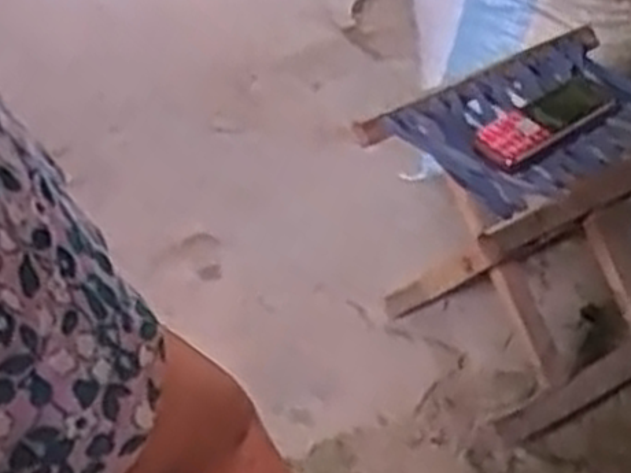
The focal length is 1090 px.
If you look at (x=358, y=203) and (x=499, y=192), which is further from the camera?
(x=358, y=203)

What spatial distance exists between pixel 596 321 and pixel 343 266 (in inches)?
11.34

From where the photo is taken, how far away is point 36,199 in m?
0.287

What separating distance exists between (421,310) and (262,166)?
15.09 inches

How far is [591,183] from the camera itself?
865mm

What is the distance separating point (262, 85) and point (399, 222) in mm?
405

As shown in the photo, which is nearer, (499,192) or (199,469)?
(199,469)

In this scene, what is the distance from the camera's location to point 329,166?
1.377 meters

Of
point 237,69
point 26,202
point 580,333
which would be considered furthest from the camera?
point 237,69

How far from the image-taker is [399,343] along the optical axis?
1098 mm

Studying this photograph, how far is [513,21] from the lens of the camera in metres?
1.253

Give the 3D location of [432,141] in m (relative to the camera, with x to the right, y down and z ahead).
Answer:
(0.102, -0.083, 0.949)

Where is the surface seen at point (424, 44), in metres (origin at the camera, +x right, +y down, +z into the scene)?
(0.134, -0.237, 1.345)

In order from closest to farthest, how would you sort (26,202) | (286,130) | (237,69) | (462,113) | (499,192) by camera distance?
(26,202) → (499,192) → (462,113) → (286,130) → (237,69)

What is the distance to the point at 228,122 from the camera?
4.894ft

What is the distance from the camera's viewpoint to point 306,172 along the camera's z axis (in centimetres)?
138.3

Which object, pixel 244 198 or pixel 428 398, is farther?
pixel 244 198

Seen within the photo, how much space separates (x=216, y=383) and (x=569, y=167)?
60.3 cm

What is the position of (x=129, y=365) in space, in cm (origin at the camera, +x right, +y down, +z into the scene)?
(-5.1, 3.5, 30.5)

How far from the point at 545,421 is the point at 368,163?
0.474m

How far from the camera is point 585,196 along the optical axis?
0.850 meters

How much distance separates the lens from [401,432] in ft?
3.383

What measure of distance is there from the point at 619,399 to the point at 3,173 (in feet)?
2.697
